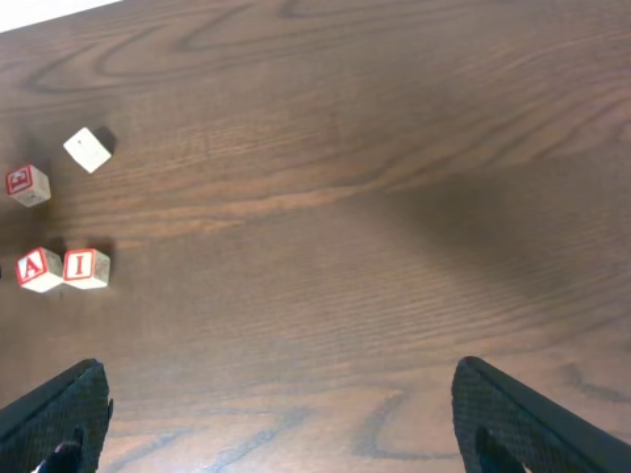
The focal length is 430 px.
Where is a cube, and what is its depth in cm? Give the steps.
Position in the image: (37, 264)
Opposite edges: (30, 253), (49, 289)
Span in the image = sqrt((49 - 30)^2 + (289 - 253)^2) = 41 px
Physical span: about 3.9 cm
Depth = focal length * physical span / span in the image = 430 * 3.9 / 41 = 40.9 cm
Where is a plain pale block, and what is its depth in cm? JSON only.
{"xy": [90, 153], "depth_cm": 44.8}
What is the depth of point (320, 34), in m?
0.490
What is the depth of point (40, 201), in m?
0.465
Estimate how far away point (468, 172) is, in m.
0.407
